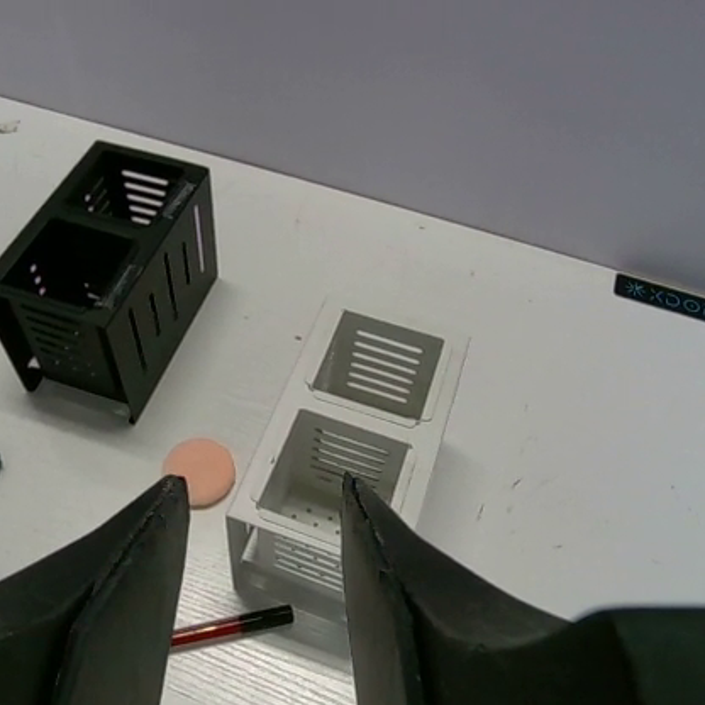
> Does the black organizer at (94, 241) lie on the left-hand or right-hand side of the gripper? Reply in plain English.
The answer is left.
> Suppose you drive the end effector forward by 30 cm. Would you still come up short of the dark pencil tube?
No
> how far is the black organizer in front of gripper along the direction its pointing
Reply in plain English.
Something like 35.7 cm.
